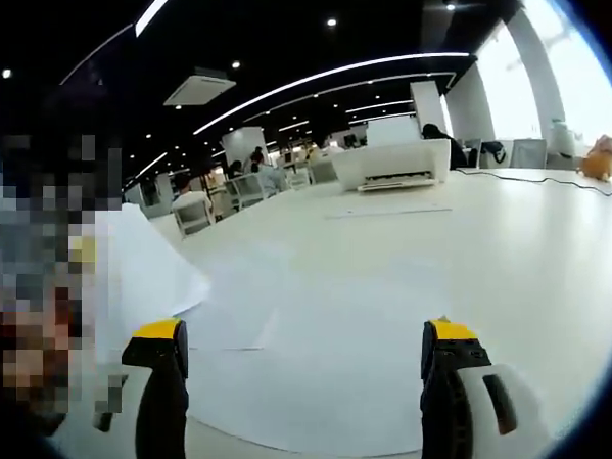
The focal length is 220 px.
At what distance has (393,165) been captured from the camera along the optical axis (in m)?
0.67

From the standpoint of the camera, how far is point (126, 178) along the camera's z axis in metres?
4.11

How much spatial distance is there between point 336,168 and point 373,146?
0.502ft

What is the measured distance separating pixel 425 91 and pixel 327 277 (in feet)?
19.43

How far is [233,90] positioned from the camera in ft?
10.99

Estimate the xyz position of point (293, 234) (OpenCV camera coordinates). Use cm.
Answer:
(-2.5, 1.0, 43.3)

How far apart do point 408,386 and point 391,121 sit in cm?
101.5

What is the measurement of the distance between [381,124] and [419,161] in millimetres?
353

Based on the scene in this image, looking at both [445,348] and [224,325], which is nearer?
[445,348]

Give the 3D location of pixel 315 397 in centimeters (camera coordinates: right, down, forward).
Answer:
(0.6, 10.7, 10.7)

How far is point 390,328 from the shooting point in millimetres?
151

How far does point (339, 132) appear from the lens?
2.91 meters

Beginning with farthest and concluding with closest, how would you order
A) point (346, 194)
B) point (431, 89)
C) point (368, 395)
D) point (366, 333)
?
point (431, 89) → point (346, 194) → point (366, 333) → point (368, 395)

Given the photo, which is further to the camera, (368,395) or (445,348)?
(368,395)

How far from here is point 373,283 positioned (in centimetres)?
21.8

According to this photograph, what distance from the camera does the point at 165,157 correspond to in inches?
171.26

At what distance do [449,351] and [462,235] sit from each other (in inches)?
10.35

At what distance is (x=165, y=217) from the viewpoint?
1.72 meters

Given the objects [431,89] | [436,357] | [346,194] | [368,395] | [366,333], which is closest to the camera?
[436,357]

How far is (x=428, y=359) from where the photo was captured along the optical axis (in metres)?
0.07

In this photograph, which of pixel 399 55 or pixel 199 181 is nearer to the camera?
pixel 399 55

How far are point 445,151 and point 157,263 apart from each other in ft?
2.52

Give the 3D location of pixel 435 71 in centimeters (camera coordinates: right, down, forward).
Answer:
(305.1, -368.8, 330.7)
